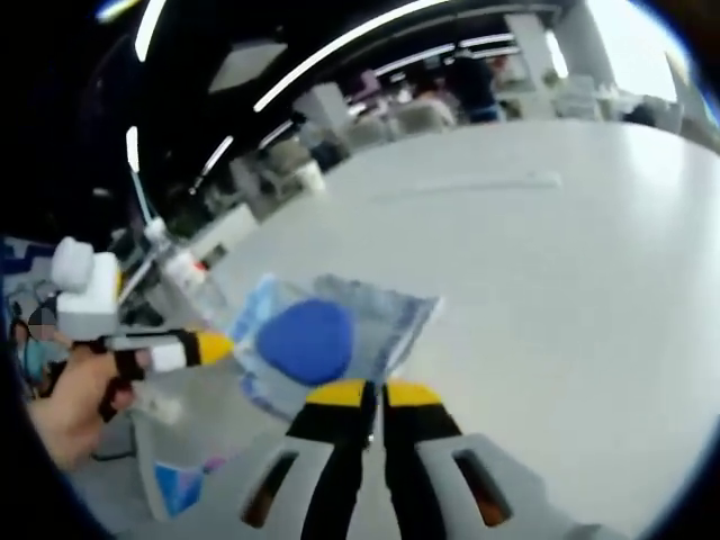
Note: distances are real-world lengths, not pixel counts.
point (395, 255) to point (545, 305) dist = 15 cm.
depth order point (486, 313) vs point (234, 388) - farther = Point (234, 388).
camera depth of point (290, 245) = 40 cm.
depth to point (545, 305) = 13 cm.
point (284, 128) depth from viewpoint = 387 cm.
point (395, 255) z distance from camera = 24 cm.
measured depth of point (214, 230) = 163 cm.
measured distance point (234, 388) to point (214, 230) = 191 cm.
